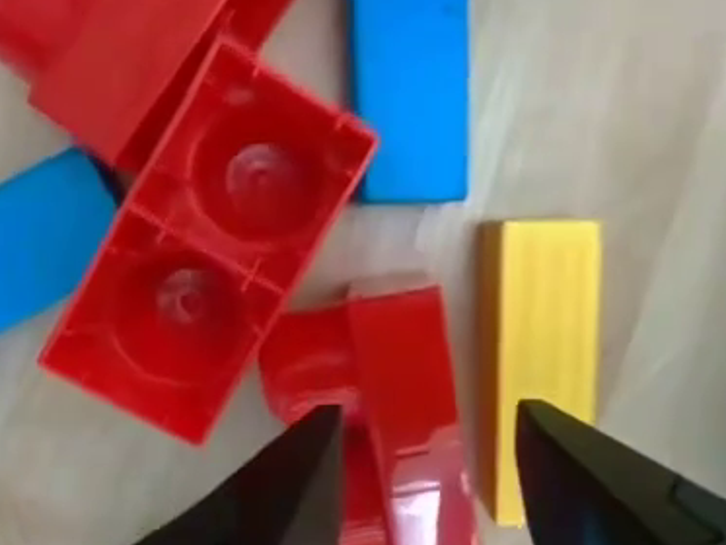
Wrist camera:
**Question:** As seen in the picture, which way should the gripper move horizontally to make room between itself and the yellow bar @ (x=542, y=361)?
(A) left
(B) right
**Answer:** A

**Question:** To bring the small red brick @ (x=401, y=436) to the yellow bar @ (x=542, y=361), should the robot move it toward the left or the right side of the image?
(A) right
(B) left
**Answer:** A

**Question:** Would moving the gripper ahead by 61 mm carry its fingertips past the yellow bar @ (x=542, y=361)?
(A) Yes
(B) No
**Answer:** A

